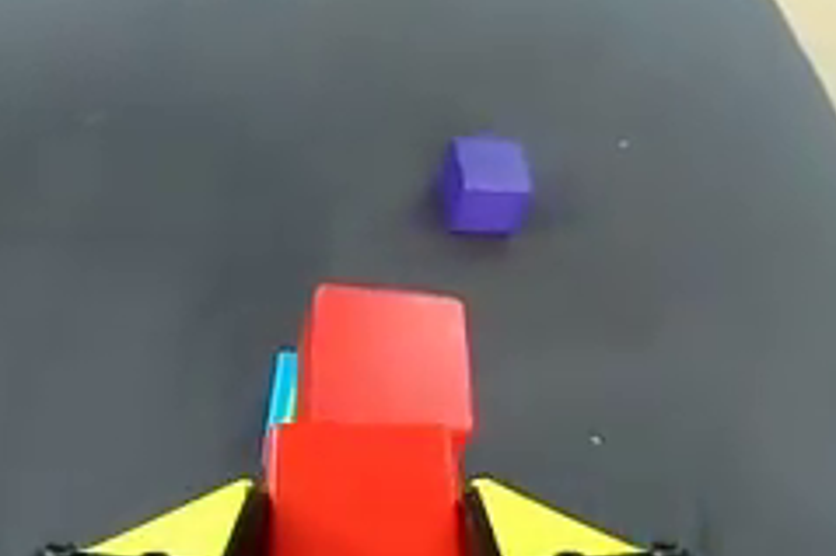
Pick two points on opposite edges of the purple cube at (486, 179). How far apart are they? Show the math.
True span ~ 4.1 cm
Edges: (486, 138), (486, 236)
Span in pixels = 236 - 138 = 98 px
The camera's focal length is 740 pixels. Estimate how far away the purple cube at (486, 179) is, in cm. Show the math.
Distance from the camera = focal length * true span / span in pixels = 740 * 4.1 / 98 = 31.0 cm
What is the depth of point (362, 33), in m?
0.398
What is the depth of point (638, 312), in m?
0.307
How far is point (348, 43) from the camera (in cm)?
39.0
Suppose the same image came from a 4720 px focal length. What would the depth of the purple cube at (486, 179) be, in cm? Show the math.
Distance from the camera = focal length * true span / span in pixels = 4720 * 4.1 / 98 = 197.5 cm
